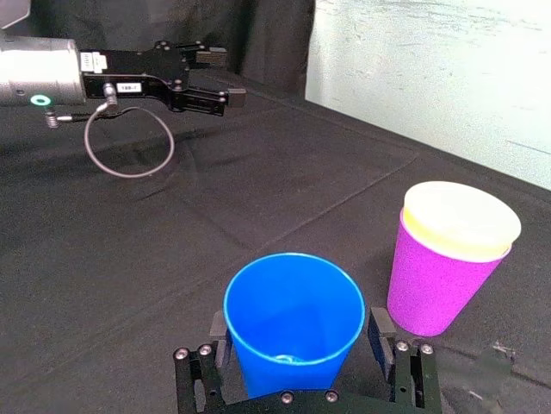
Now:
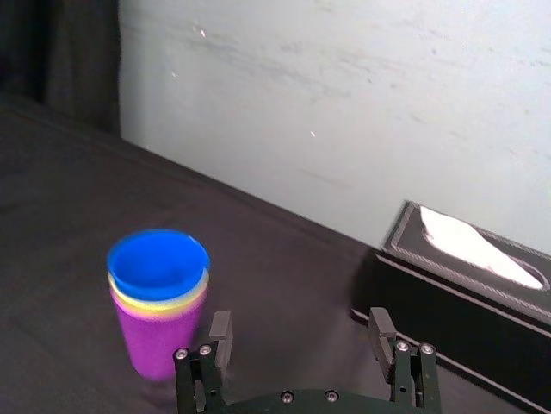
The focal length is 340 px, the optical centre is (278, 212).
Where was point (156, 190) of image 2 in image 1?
[364, 150]
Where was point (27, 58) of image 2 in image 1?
[233, 36]
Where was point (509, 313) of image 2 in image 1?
out of view
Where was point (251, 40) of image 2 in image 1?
out of view
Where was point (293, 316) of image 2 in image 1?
out of view
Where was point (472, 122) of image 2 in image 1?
out of view
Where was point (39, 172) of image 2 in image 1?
[256, 132]
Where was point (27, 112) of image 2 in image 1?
[234, 84]
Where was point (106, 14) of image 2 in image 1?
out of view
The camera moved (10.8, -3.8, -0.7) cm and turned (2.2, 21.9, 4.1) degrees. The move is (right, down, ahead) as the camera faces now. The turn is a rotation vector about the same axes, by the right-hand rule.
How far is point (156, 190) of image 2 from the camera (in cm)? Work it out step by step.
Same point in image 1: (364, 150)
Lens distortion: small
With the camera's turn undone = (364, 150) rotated by (-2.2, -21.9, -4.1) degrees = (228, 163)
Shift in x = 228 - 156 = 72 px
Pixels from centre = 228 - 278 = -50 px
Depth = (focal length · move right - pixels from centre · move ahead) / shift = (340 · 10.8 - (-50) · (-0.7)) / 72 = (3672 - 35) / 72 = 3637 / 72 = 50.5 cm
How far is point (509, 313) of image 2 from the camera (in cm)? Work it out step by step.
Same point in image 1: out of view, so can't triangulate
Depth ≈ 27.2 cm
